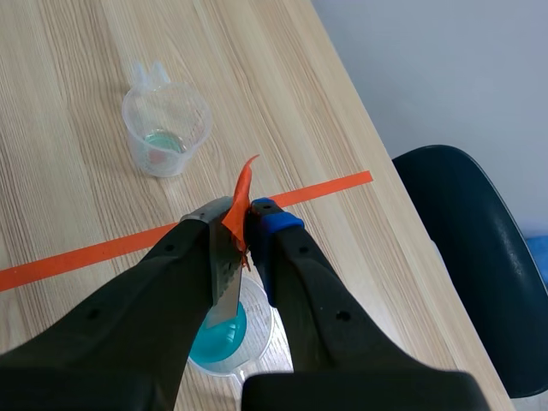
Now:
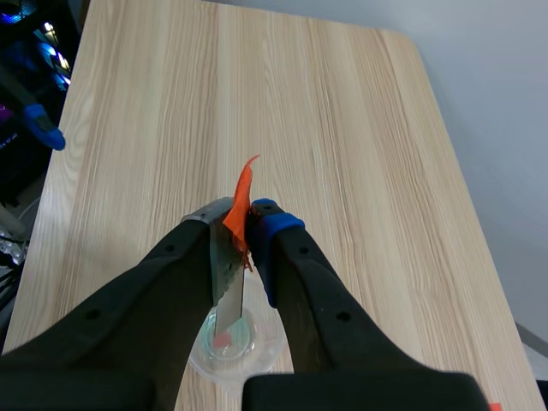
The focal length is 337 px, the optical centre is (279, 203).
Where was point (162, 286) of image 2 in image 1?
on the gripper
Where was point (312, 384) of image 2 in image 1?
on the gripper
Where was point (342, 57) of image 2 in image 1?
out of view
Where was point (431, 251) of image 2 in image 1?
[309, 80]
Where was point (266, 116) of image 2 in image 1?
out of view
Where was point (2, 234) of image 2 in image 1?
out of view
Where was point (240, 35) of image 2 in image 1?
out of view
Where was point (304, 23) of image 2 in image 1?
out of view
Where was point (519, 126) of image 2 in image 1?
out of view
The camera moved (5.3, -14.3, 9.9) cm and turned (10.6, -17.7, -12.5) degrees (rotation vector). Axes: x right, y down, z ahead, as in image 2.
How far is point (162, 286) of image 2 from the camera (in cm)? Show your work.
In image 1: it moves with the camera, so can't triangulate
Depth ≈ 7.6 cm
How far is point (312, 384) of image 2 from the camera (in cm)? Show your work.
In image 1: it moves with the camera, so can't triangulate
Depth ≈ 4.4 cm
